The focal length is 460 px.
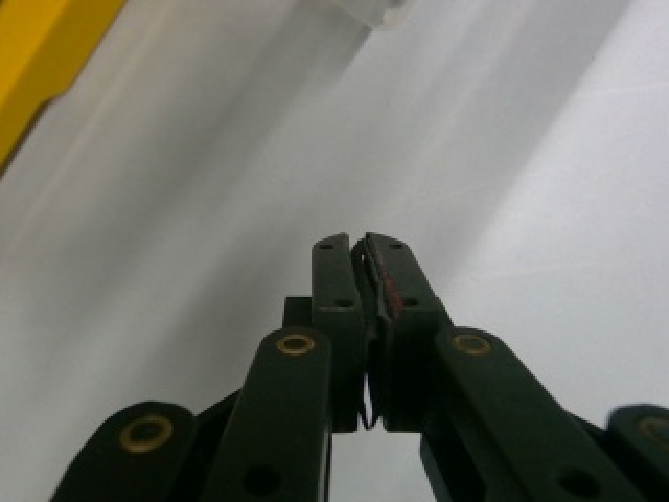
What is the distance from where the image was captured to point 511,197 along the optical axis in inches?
6.30

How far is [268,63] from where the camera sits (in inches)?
6.08

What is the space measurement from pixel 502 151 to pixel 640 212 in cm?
5.3

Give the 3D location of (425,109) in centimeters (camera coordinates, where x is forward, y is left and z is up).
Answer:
(15.8, -3.1, 4.9)

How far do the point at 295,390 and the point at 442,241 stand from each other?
0.359 feet

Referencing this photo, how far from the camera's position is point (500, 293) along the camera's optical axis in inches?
6.30

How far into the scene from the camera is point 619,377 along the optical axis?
0.163 meters

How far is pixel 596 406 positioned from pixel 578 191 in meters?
0.075

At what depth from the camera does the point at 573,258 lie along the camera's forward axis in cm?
16.1

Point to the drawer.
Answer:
(368, 9)

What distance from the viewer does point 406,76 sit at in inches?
6.20

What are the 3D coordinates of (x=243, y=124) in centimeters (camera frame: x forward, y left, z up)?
(15.4, 3.1, 4.3)

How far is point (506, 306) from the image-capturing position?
160mm

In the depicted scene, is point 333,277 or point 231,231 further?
point 231,231

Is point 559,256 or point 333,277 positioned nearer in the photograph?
point 333,277

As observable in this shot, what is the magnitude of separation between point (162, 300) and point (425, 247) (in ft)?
0.303

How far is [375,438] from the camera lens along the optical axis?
0.518 feet

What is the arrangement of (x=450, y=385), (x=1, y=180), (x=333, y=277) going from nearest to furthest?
(x=450, y=385), (x=333, y=277), (x=1, y=180)
